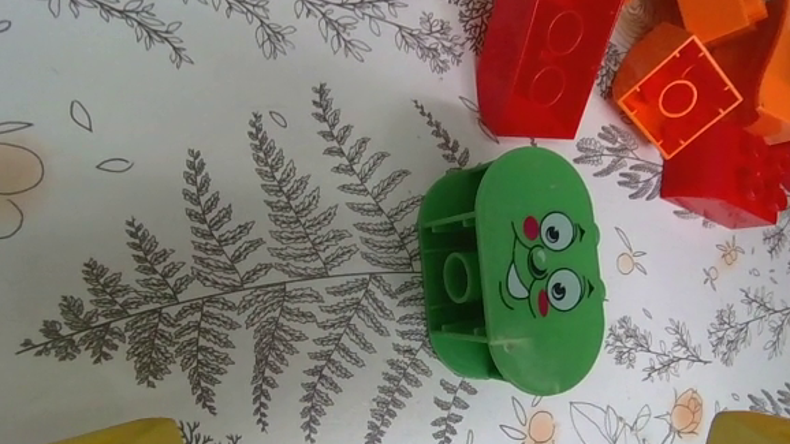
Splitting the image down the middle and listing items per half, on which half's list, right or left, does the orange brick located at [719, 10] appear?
Right
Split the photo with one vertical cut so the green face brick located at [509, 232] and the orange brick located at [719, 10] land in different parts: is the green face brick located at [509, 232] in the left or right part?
Left
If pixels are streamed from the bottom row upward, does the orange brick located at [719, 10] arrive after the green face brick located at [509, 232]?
Yes
